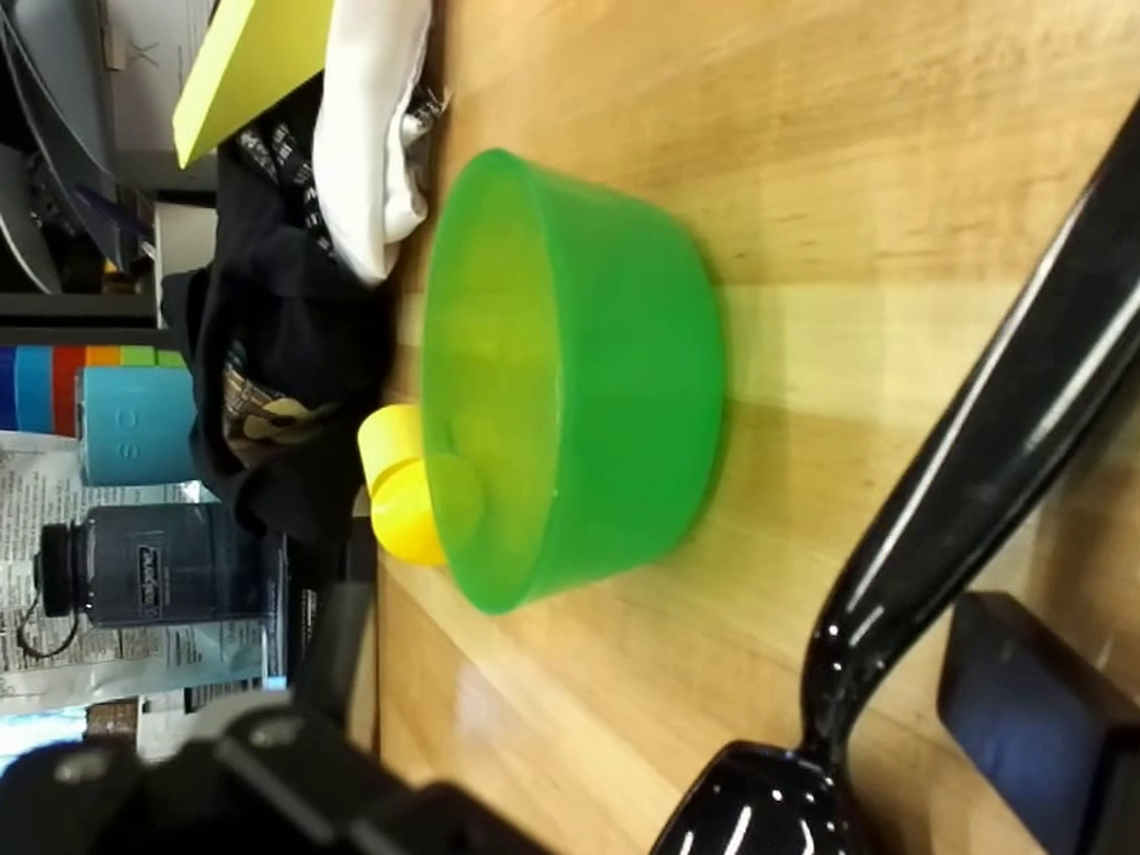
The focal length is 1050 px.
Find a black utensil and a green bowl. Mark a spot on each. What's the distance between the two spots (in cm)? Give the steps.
Black utensil: pixel (765, 810), depth: about 20.0 cm
Green bowl: pixel (569, 322), depth: about 22.0 cm
Difference across the image: about 10.3 cm
Depth difference = 22.0 - 20.0 = 2.0 cm
Straight-line distance = sqrt(difference across the image^2 + depth difference^2) = sqrt(10.3^2 + 2.0^2) = 10.5 cm
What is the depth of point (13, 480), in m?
0.781
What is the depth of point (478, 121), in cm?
42.0
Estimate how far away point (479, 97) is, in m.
0.418
